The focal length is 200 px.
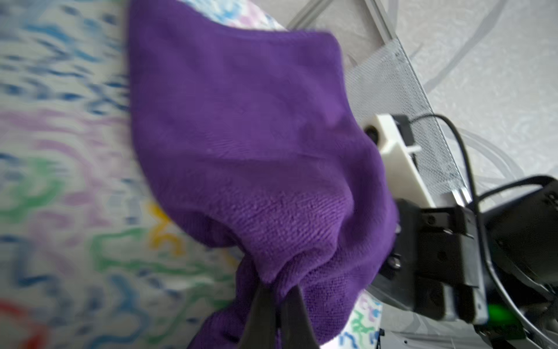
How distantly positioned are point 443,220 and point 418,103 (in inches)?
19.11

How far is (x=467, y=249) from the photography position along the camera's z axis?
0.384 ft

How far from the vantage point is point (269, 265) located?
75mm

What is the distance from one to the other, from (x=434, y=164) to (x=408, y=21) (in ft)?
1.153

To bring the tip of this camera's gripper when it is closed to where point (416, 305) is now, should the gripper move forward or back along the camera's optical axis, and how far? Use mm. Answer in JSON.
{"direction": "forward", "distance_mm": 27}

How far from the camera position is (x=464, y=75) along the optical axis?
46.8 centimetres

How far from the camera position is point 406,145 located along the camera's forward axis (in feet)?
0.549

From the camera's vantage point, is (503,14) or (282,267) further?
(503,14)

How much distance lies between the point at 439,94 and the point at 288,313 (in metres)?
0.641

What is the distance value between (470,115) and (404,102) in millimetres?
146

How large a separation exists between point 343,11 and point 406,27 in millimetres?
178

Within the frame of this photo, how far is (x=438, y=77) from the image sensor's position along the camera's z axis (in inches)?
19.53

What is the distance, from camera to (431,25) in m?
0.483

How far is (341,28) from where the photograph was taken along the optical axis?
58.4 centimetres

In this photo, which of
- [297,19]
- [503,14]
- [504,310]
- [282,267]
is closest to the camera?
[282,267]

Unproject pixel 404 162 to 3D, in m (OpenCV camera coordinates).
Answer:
(0.104, -0.008, 0.160)

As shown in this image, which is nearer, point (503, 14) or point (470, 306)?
point (470, 306)

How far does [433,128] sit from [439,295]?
0.513 m

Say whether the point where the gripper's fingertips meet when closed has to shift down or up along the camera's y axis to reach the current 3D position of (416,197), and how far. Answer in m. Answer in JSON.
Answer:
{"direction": "up", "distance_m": 0.033}

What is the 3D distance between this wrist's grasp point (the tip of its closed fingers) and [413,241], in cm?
10.1

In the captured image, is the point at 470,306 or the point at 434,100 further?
the point at 434,100

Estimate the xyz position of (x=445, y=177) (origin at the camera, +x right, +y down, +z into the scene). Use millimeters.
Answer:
(421, 9, 490)

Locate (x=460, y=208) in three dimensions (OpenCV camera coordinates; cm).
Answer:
(11.9, 2.1, 12.7)

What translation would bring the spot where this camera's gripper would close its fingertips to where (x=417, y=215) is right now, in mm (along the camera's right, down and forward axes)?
(100, -22, 45)

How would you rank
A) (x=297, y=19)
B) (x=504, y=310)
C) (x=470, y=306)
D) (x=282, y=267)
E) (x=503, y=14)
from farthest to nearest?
(x=297, y=19) → (x=503, y=14) → (x=504, y=310) → (x=470, y=306) → (x=282, y=267)

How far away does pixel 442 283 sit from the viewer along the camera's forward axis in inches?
4.52

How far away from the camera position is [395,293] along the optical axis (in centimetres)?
12.0
